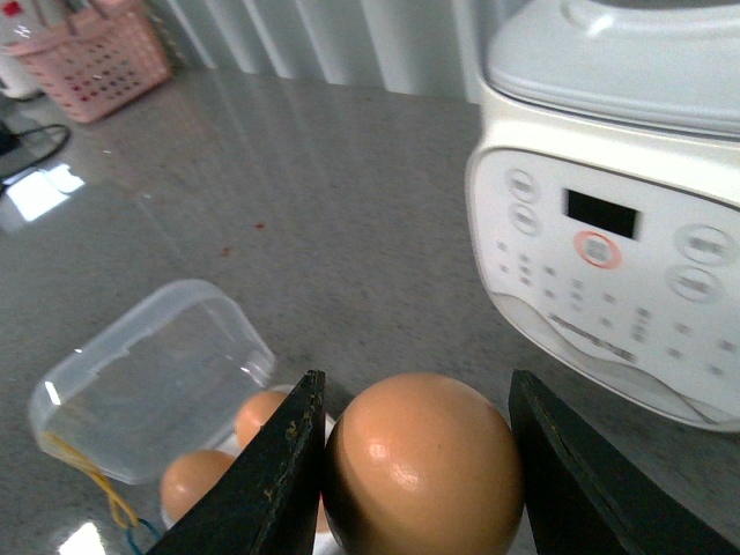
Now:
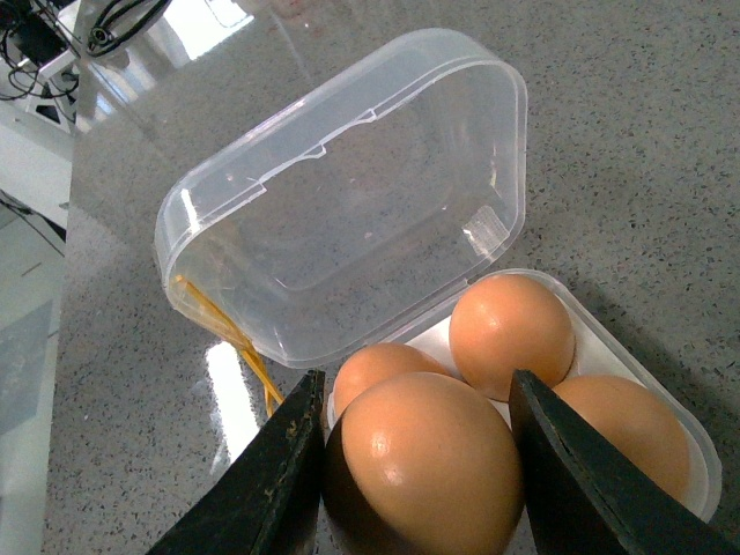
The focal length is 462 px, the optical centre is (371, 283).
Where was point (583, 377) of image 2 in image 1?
hidden
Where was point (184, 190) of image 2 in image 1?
[46, 382]
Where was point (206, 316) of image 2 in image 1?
[66, 455]
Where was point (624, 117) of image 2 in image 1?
[356, 273]
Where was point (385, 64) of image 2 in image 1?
[158, 301]
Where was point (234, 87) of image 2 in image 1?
[76, 271]
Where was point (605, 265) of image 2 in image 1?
[346, 371]
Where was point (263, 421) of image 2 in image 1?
[118, 546]
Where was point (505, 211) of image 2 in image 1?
[264, 353]
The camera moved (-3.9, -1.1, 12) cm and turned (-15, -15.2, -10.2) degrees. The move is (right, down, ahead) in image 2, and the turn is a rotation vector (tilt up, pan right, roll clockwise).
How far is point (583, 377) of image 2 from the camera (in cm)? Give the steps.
In image 1: hidden, so can't triangulate
Depth by eye ≈ 13.1 cm
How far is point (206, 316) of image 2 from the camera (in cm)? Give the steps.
In image 1: (66, 455)
Lens distortion: small
Corrected for the turn = (66, 455) rotated by (15, 15.2, 10.2) degrees = (217, 278)
Shift in y = 278 − 316 = -38 px
Pixels from centre = 278 − 283 = -5 px
Depth = (focal length × move down − pixels from centre × move ahead) / shift = (462 × (-1.1) − (-5) × 12) / (-38) = (-508.2 − (-60)) / (-38) = -448.2 / (-38) = 11.8 cm
